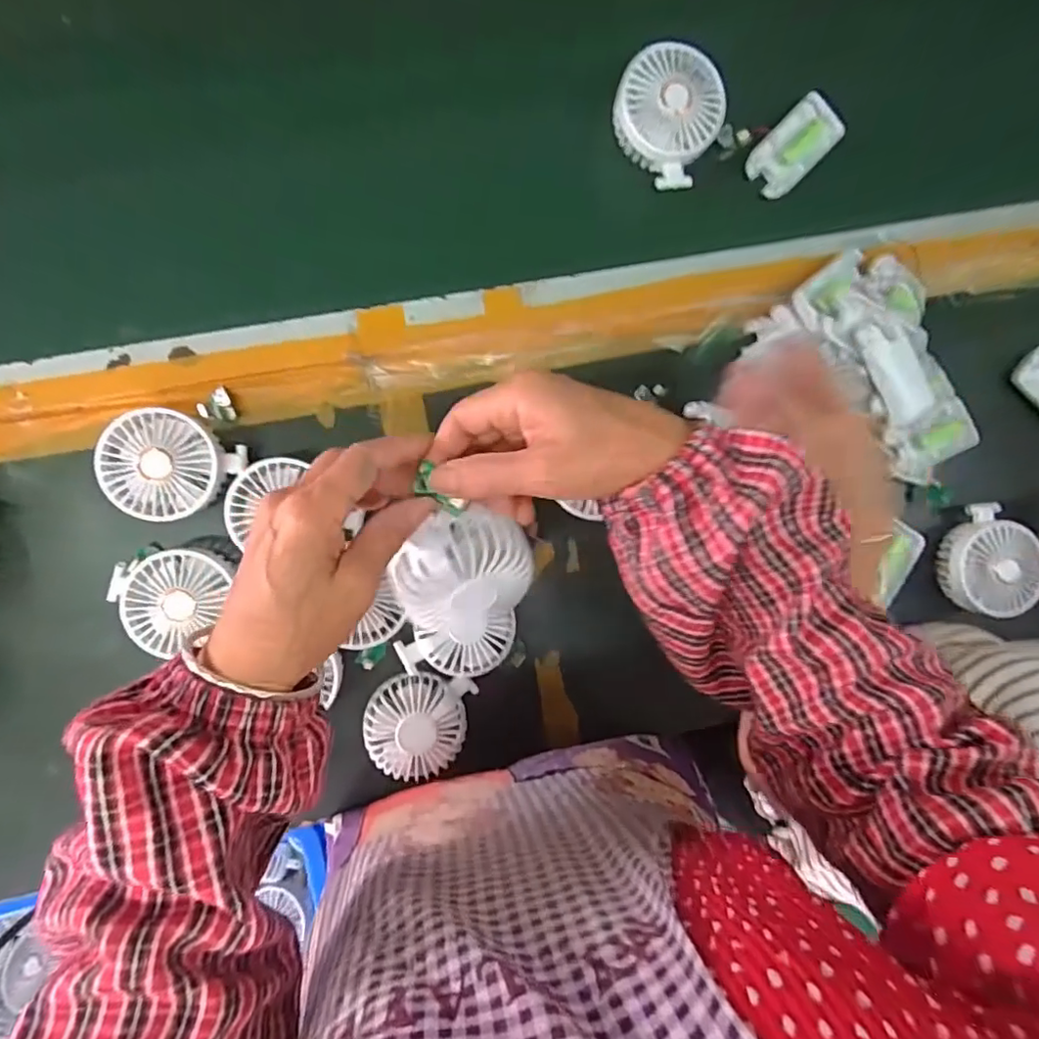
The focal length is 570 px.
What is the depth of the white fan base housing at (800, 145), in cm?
51.8
